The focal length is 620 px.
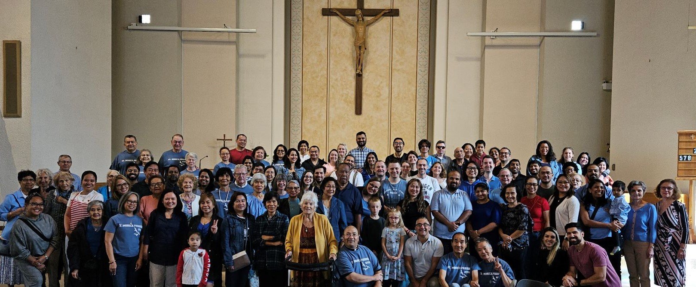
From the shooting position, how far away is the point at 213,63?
10.4m

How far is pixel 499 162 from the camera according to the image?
7656mm

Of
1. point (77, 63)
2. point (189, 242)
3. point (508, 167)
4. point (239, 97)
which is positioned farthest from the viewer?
point (239, 97)

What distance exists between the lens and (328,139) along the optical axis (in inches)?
422

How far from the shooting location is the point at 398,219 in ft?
18.2

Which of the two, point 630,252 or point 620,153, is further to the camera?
point 620,153

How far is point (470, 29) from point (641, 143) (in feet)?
10.6

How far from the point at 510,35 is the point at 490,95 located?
1.02m

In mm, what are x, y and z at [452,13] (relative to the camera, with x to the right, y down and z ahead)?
(1755, -2179, 10398)

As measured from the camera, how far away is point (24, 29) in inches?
300

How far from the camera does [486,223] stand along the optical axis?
5.73 meters

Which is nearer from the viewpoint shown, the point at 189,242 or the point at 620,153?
the point at 189,242

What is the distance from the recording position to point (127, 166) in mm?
6379

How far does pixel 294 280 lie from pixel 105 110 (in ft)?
18.6

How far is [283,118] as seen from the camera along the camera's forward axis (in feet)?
34.3

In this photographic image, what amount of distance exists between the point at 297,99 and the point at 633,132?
5433 mm

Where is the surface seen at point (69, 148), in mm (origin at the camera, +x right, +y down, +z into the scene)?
(-3821, 65, 8523)

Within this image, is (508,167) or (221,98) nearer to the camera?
(508,167)

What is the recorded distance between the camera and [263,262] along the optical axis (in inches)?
213

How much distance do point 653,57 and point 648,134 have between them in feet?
3.76

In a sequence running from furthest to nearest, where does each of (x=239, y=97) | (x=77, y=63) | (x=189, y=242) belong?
(x=239, y=97) → (x=77, y=63) → (x=189, y=242)

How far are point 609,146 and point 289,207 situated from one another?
661cm

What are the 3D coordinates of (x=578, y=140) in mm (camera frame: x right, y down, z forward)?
(3828, -43, 10305)
